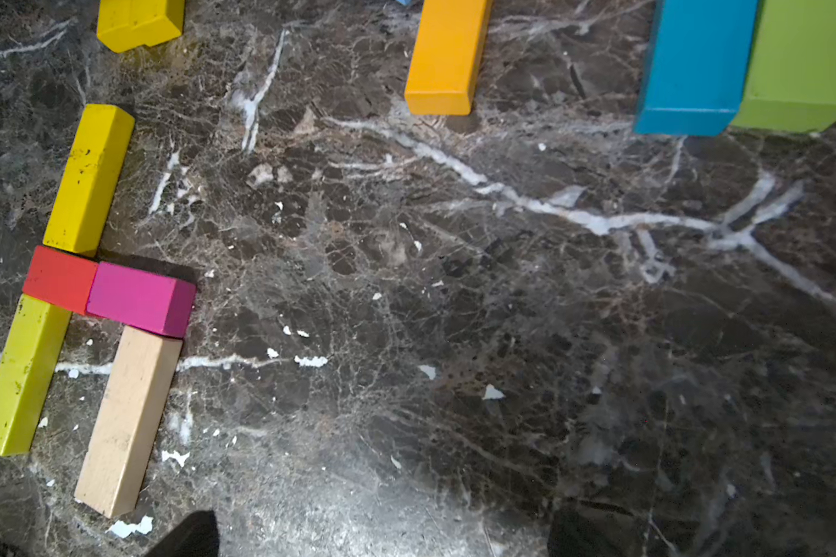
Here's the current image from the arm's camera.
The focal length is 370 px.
The gripper is lined up with the pink bar at 140,299 once it moves 13.2 cm left and 0.5 cm up.
Distance from the claw tips to the yellow-green bar at 23,372 is estimated at 25.3 cm.
Relative to the jaws, the side-to-side position of the tan bar at 148,354 is 12.4 cm left.
In image space, the end effector points at the green block at 815,13 after moving up.
The left/right gap between the gripper fingers and the green block at 815,13 measures 14.8 cm right.
To be level with the tan bar at 148,354, the gripper must still advance 10.4 cm.
The along-axis distance from the fingertips to the green block at 815,13 works out to 9.6 cm.
